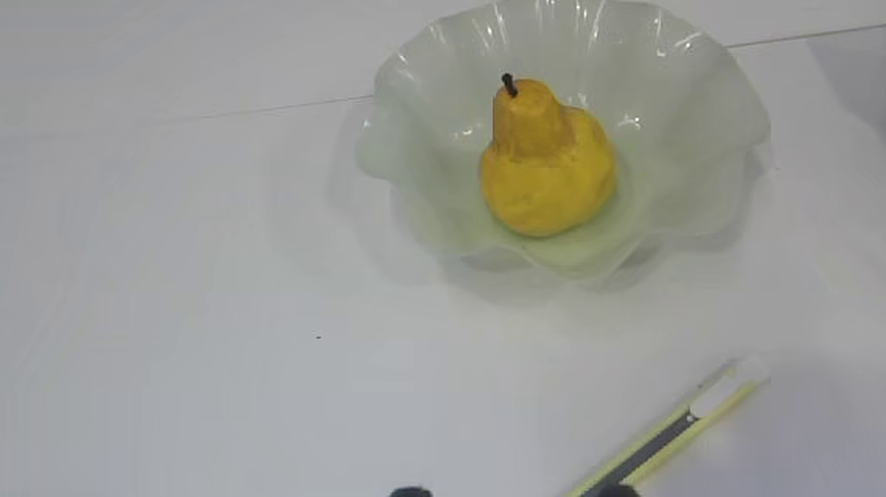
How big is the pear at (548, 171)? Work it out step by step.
True size ≈ 7.0 cm
Edges: (536, 237), (561, 104)
Size in the image = √((561 − 536)² + (237 − 104)²) = 135 px
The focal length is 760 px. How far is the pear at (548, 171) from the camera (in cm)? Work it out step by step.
Distance from the camera = focal length × true size ÷ size in the image = 760 × 7.0 ÷ 135 = 39.4 cm
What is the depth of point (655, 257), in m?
0.427
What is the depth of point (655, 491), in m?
0.351
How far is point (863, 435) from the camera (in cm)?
36.2
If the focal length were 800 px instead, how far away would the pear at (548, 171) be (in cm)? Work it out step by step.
Distance from the camera = focal length × true size ÷ size in the image = 800 × 7.0 ÷ 135 = 41.5 cm
